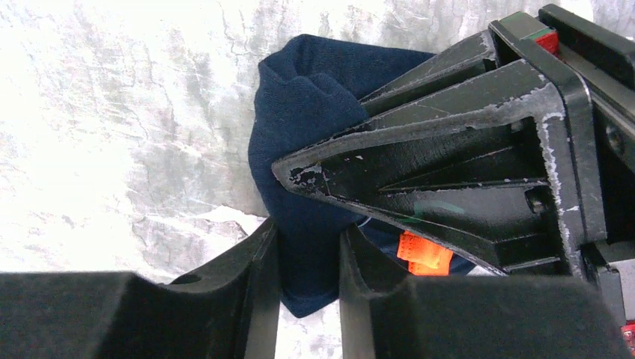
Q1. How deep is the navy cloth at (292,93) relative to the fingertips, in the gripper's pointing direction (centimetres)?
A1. 0.6

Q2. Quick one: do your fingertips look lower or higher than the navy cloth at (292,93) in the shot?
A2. lower

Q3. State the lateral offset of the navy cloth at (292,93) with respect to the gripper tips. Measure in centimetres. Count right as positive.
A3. -0.4

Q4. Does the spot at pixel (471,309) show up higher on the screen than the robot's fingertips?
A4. no

